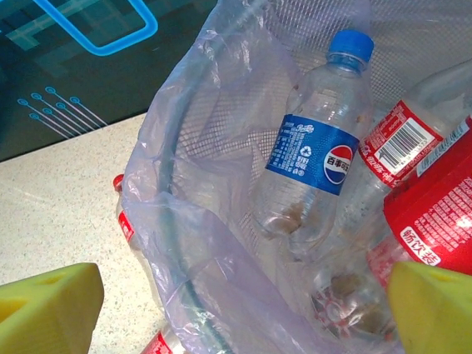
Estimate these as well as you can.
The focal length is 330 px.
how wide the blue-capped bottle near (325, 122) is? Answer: 2.1 inches
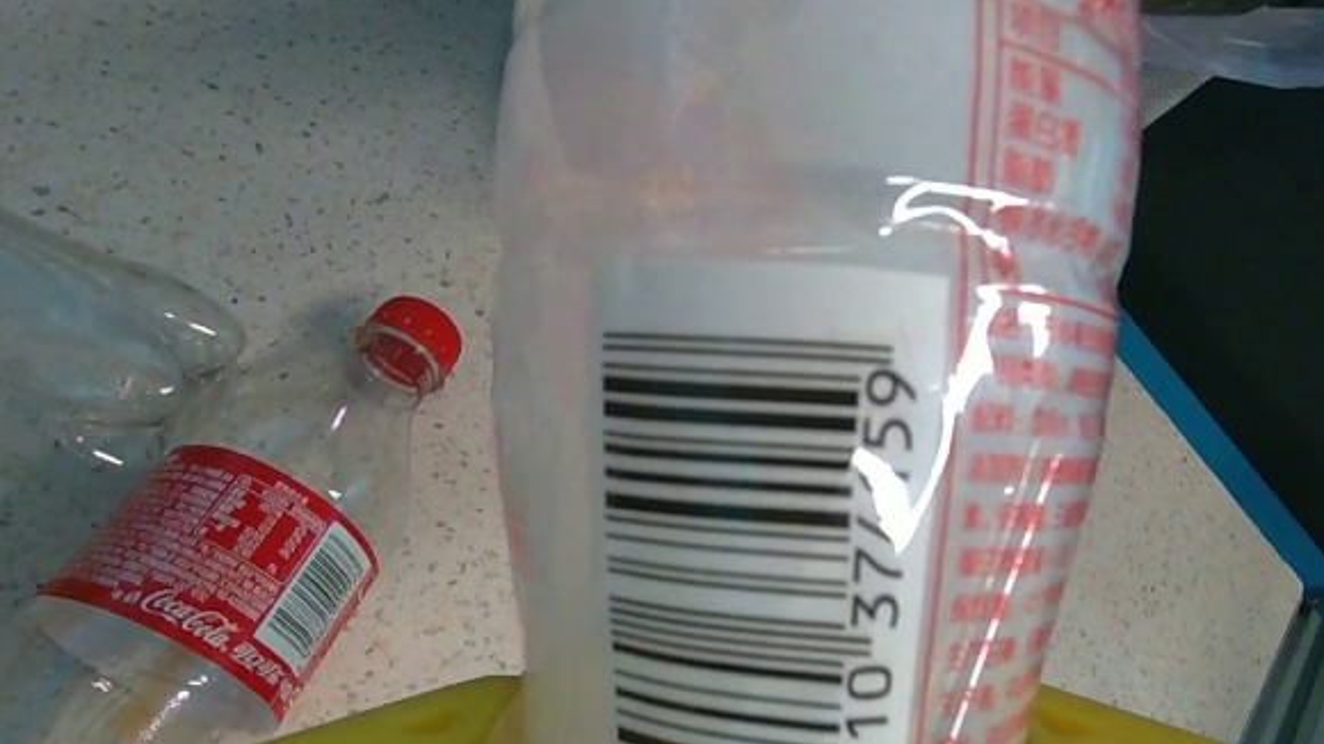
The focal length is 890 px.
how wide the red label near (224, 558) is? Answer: 2.2 inches
